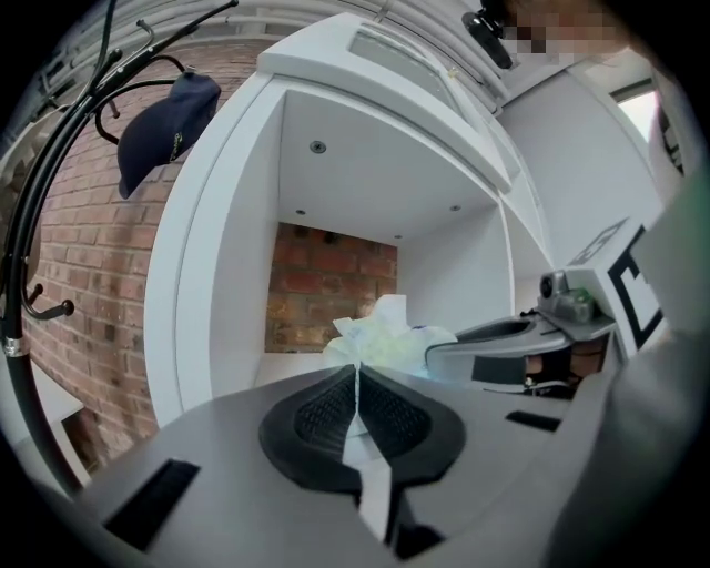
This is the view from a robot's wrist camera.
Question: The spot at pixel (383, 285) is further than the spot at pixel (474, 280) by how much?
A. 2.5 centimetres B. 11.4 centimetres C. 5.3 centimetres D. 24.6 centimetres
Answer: D. 24.6 centimetres

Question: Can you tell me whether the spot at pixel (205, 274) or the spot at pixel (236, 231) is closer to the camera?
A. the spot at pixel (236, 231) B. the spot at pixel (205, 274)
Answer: B. the spot at pixel (205, 274)

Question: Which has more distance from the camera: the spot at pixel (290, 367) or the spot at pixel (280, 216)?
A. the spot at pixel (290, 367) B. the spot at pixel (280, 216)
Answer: B. the spot at pixel (280, 216)

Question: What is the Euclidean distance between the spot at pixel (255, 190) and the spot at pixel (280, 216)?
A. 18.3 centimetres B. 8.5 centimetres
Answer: A. 18.3 centimetres

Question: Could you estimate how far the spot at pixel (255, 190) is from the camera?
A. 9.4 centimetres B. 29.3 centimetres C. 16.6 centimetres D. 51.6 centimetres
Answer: A. 9.4 centimetres

